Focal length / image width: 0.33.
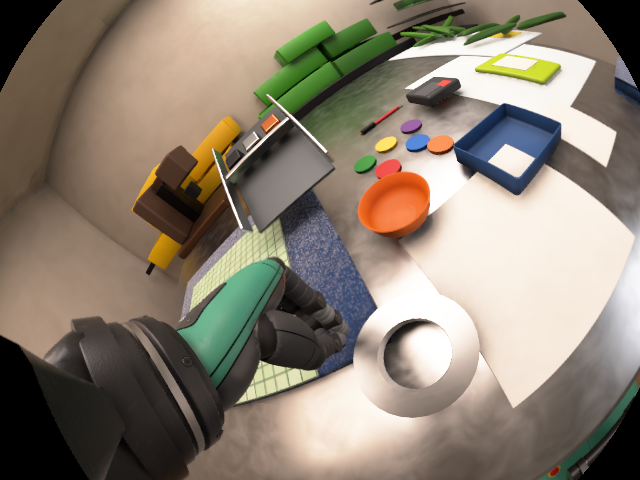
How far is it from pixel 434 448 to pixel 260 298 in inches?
9.00

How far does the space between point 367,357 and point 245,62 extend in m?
1.881

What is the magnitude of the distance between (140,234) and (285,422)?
244.6 cm

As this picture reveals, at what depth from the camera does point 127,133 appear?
1.135 meters

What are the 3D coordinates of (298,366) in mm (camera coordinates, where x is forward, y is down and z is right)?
(103, 70, -12)

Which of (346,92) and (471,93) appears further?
(346,92)

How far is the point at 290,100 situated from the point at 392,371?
130.8cm

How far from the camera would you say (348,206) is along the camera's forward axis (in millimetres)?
401

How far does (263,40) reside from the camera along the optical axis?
107.6 cm

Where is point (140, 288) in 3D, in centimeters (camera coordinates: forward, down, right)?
(170.0, 53.1, -196.7)

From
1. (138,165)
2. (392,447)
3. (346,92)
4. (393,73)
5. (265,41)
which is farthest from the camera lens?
(138,165)

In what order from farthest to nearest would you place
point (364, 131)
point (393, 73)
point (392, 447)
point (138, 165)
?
point (138, 165), point (393, 73), point (364, 131), point (392, 447)

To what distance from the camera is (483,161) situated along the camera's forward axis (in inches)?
8.59

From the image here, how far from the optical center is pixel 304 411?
0.728 feet

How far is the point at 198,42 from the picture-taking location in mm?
923

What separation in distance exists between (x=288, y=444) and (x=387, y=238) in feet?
1.119

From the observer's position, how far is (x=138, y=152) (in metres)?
1.279

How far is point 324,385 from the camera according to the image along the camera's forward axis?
232mm

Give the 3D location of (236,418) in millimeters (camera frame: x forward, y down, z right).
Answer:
(269, 326, -152)

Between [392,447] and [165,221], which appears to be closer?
[392,447]

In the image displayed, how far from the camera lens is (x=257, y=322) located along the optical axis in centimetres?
8.7

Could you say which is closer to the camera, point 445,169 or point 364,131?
point 445,169

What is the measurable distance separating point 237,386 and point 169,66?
2032 millimetres
